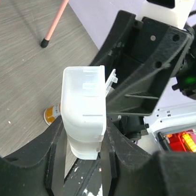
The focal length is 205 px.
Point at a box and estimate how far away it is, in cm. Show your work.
Position in the image: (84, 103)
Opposite edges: (60, 109), (105, 113)
Size in the image = sqrt((105 - 60)**2 + (113 - 109)**2) = 45 px
Physical size ~ 2.3 cm
Depth = focal length * physical size / size in the image = 205 * 2.3 / 45 = 10.5 cm
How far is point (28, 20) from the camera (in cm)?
59.8
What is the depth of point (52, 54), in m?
0.622
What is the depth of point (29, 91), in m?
0.512
